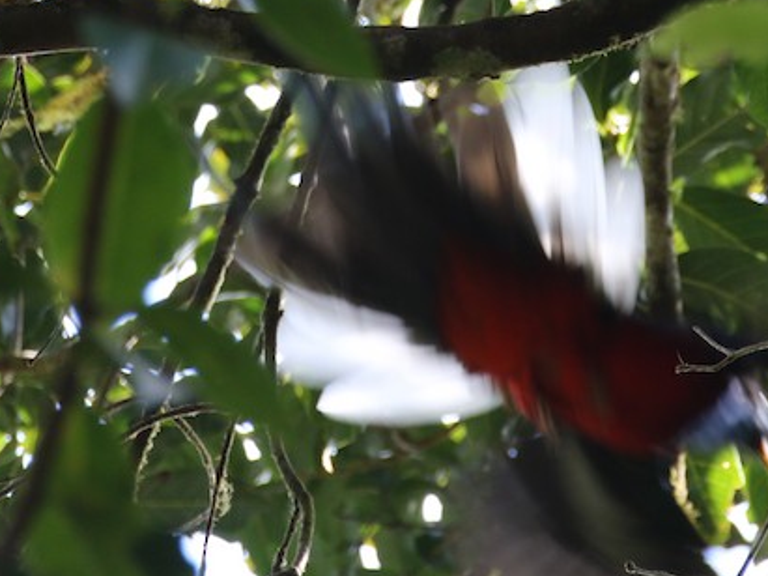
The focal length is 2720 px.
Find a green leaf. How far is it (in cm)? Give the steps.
Pixel: (118, 201)
Edges: (98, 309), (148, 101)
Apparent span = sqrt((148 - 98)^2 + (309 - 101)^2) = 214 px
True span: about 9.2 cm
Distance from the camera = focal length * true span / apparent span = 2720 * 9.2 / 214 = 116.9 cm
